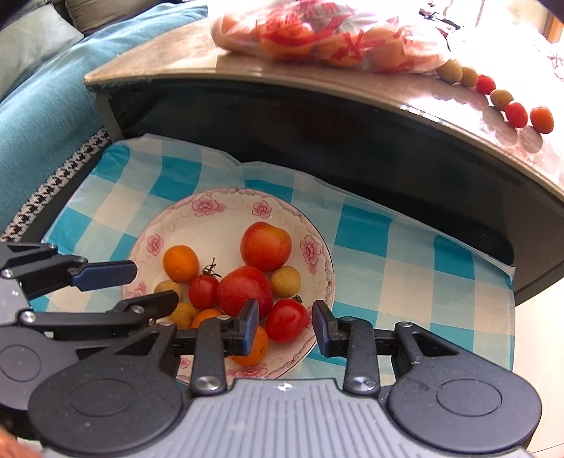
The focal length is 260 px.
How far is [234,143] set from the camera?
0.255 m

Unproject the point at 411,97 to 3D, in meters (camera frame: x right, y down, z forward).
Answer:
(0.094, -0.109, 0.155)

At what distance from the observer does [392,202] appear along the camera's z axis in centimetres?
25.2

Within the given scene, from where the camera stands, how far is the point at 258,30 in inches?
5.73

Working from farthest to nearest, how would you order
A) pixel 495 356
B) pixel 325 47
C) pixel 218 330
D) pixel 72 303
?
pixel 72 303 > pixel 495 356 > pixel 325 47 > pixel 218 330

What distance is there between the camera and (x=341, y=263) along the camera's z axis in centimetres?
25.4

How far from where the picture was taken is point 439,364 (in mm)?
58

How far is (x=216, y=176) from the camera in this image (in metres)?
0.287

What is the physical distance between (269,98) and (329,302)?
0.174 meters

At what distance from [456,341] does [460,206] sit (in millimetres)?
135

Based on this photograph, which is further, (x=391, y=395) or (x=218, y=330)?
(x=218, y=330)

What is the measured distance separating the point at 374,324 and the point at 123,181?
1.109 ft

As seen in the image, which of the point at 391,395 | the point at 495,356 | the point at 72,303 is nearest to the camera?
the point at 391,395

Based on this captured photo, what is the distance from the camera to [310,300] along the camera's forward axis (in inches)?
8.58

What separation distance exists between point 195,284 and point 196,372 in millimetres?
159

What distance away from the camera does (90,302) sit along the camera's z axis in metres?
0.218

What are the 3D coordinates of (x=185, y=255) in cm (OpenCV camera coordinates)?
(-8.6, 0.9, 21.7)

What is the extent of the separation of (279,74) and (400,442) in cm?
20.7

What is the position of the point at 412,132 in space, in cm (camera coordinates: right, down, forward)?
(10.1, -8.9, 17.6)

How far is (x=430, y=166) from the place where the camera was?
19.7 cm

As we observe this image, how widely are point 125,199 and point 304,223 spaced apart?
22.3 cm

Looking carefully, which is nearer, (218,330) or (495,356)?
(218,330)

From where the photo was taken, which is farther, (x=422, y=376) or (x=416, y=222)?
(x=416, y=222)
